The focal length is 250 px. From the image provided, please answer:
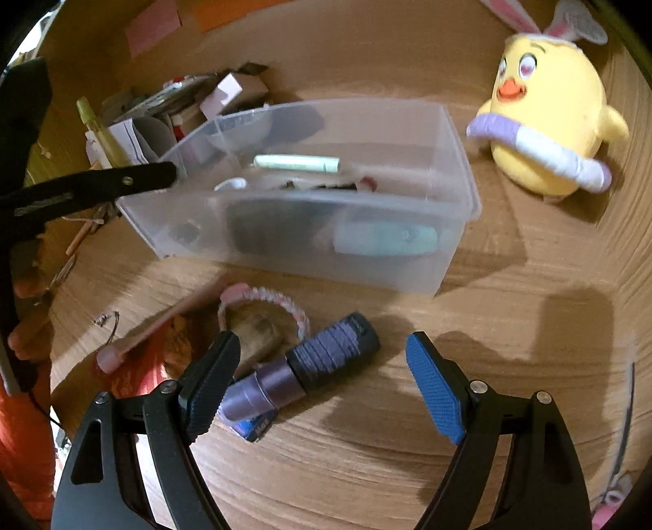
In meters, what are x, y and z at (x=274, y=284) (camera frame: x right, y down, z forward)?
(-0.033, 0.010, 0.177)

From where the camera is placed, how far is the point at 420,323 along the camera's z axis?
140mm

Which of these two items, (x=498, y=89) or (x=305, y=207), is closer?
(x=305, y=207)

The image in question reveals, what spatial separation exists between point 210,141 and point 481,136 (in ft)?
0.955

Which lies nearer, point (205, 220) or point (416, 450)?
point (416, 450)

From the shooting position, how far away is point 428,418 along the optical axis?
10.6 cm

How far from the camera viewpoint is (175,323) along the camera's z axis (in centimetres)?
13.7

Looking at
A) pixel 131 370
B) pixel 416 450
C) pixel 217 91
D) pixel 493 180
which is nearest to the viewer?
pixel 416 450

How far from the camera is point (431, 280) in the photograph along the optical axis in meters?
0.136

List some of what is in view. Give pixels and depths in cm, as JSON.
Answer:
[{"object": "purple cylinder", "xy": [310, 367], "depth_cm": 11.2}, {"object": "wooden desk", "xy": [509, 285], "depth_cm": 13.9}]

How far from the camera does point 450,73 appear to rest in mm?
213

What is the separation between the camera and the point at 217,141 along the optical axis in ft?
0.847

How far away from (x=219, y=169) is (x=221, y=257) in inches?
5.65

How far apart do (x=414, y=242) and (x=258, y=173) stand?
0.734ft

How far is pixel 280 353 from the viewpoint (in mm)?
143

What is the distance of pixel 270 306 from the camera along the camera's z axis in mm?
165

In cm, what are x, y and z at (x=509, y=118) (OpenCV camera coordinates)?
(15.7, -12.7, 13.6)

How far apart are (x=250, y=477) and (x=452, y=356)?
133mm
